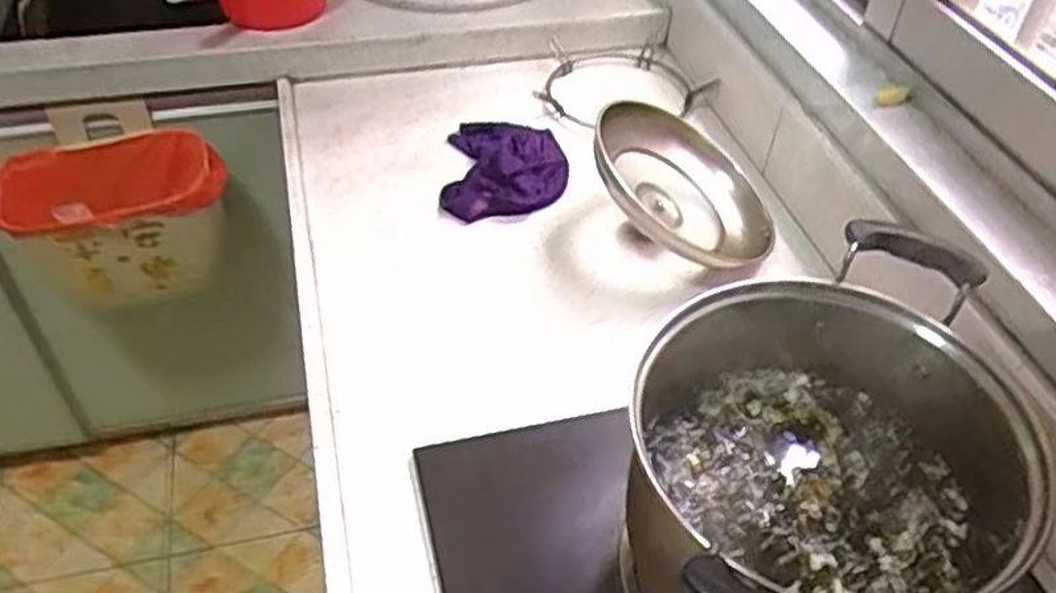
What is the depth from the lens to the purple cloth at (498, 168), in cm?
101.5
